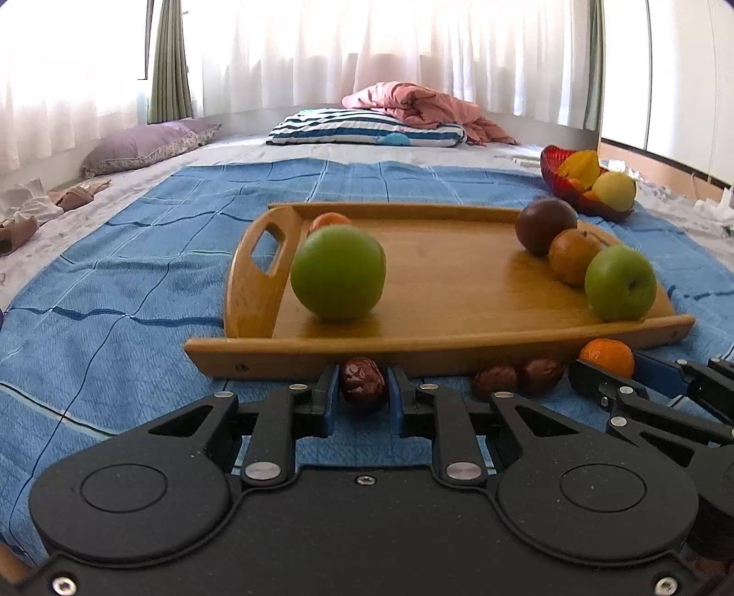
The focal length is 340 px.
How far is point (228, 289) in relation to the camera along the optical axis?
20.2cm

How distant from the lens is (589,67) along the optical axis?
1339mm

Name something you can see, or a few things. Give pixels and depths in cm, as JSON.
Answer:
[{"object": "tray", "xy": [440, 353], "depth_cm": 17.4}, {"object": "red date", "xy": [362, 383], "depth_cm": 14.1}]

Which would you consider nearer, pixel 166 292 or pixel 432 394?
pixel 432 394

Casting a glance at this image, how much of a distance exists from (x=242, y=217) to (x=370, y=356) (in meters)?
0.300

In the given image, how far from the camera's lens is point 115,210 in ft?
1.609

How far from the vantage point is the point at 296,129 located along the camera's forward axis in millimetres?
1118

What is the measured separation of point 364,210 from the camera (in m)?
0.387

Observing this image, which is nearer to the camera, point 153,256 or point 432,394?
point 432,394

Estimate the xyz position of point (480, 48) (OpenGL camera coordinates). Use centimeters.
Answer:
(59.2, 123.5, -136.6)

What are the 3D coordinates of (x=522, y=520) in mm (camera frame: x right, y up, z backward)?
(27, -39, -43)

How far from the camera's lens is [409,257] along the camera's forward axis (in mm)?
305

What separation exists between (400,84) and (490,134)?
1.871ft

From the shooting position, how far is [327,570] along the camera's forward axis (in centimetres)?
3.7

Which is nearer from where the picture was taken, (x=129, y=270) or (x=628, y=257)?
(x=628, y=257)

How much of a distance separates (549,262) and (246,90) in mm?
1716

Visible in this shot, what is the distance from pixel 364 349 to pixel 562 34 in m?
2.116

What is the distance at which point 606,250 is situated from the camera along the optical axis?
0.686 ft
